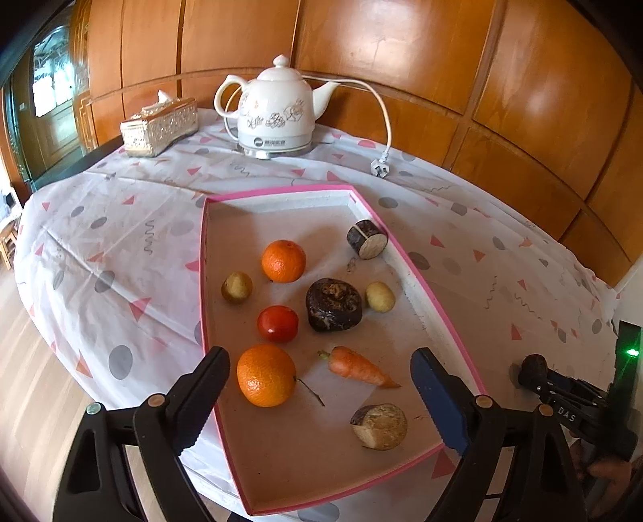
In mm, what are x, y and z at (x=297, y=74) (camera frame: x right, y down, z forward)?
(-37, -359, 320)

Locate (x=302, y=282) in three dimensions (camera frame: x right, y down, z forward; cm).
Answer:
(-1.6, 0.2, 22.5)

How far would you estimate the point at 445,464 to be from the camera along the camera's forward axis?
13.3 centimetres

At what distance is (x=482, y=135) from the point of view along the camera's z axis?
0.355m

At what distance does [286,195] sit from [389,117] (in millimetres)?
322

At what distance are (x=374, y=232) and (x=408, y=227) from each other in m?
0.108

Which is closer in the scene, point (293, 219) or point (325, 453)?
point (325, 453)

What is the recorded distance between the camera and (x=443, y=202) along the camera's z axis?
1.177 feet

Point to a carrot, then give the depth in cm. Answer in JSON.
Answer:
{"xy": [356, 368], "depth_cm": 16.2}

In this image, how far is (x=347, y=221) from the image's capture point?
0.294 meters

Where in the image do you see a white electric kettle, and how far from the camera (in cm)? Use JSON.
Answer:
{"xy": [277, 113], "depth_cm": 33.3}

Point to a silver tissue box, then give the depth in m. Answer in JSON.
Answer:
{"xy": [161, 127], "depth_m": 0.364}

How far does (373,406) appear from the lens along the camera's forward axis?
0.456 ft

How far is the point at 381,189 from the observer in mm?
354

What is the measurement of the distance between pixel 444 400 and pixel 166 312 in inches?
8.28

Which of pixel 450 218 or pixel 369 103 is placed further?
pixel 369 103

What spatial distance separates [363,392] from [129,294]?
228mm

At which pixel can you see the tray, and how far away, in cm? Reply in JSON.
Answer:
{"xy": [442, 313], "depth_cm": 19.0}

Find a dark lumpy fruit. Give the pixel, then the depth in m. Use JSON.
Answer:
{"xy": [334, 305], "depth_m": 0.185}

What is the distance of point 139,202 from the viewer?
283mm

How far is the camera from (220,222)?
26.1cm

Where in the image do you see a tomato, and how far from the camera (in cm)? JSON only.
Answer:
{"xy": [277, 323], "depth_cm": 17.1}
